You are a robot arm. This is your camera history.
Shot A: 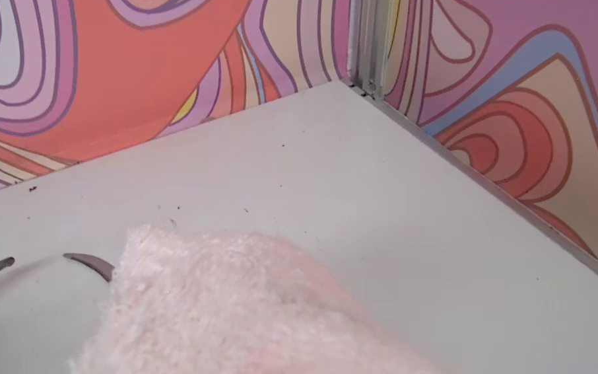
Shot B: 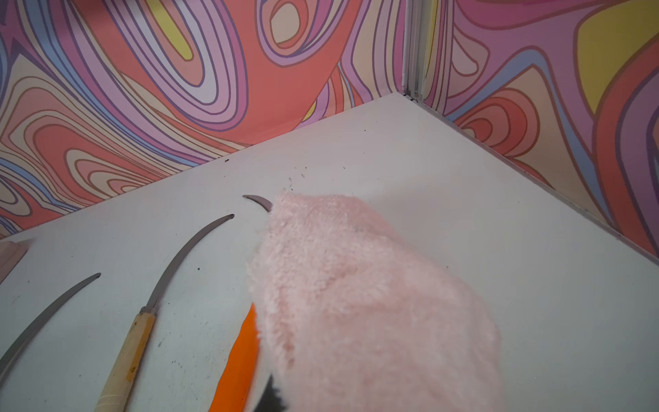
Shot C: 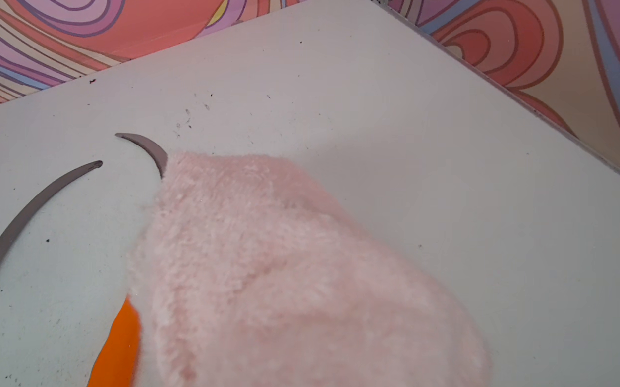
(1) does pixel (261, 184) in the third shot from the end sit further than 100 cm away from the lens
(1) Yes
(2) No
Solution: 2
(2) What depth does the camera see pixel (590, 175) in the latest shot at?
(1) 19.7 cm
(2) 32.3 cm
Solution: 2
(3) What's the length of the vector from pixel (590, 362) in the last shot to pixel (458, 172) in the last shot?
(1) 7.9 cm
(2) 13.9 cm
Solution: 2
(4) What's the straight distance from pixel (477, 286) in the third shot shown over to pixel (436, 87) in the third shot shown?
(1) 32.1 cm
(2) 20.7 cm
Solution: 2
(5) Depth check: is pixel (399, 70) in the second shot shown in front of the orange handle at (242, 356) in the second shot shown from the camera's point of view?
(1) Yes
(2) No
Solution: 2
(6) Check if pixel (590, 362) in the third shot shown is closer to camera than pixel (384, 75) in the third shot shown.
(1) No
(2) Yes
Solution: 2
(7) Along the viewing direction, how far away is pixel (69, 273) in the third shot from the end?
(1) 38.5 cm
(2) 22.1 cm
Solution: 1
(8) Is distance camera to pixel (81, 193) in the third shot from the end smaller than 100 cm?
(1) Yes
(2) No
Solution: 1
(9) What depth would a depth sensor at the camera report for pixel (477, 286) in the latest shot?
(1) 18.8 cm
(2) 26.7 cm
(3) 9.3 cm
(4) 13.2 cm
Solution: 2
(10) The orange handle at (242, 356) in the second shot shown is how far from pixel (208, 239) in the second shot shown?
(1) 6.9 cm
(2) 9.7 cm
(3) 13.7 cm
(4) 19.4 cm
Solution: 4
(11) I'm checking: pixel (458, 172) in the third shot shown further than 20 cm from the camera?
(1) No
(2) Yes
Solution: 2
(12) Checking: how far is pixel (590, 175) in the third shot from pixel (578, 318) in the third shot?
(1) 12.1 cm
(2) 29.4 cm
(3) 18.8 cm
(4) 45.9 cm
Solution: 1
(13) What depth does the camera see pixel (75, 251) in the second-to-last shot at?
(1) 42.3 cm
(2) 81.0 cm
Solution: 1
